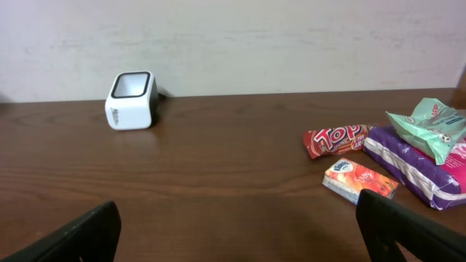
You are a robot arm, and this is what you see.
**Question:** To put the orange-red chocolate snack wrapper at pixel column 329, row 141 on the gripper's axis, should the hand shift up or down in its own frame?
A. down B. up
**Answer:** A. down

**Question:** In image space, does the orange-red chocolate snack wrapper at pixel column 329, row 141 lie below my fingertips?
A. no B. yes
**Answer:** A. no

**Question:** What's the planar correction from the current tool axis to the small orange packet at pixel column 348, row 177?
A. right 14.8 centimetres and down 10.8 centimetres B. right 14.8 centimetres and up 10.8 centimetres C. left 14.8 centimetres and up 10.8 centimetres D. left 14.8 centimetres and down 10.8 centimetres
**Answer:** A. right 14.8 centimetres and down 10.8 centimetres

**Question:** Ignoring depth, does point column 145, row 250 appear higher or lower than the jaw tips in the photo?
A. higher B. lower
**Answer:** B. lower

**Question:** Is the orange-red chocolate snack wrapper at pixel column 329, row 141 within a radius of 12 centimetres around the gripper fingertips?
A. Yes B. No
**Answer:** B. No

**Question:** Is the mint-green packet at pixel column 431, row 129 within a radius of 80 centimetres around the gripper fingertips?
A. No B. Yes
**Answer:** B. Yes

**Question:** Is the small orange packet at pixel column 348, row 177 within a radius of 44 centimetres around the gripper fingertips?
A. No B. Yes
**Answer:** B. Yes

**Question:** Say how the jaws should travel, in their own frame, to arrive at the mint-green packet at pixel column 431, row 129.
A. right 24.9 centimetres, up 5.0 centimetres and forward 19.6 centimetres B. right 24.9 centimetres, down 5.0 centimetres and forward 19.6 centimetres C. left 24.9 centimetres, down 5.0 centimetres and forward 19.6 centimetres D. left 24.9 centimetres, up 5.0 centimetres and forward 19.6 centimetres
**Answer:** B. right 24.9 centimetres, down 5.0 centimetres and forward 19.6 centimetres

